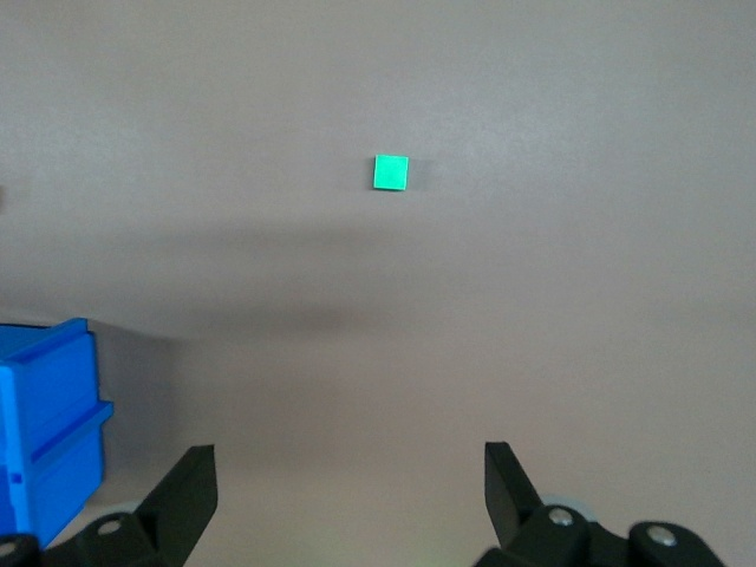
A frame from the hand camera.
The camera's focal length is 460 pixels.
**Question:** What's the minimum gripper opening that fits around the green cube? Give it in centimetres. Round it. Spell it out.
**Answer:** Four centimetres.

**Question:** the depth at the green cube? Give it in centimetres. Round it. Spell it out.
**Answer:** Forty-nine centimetres.

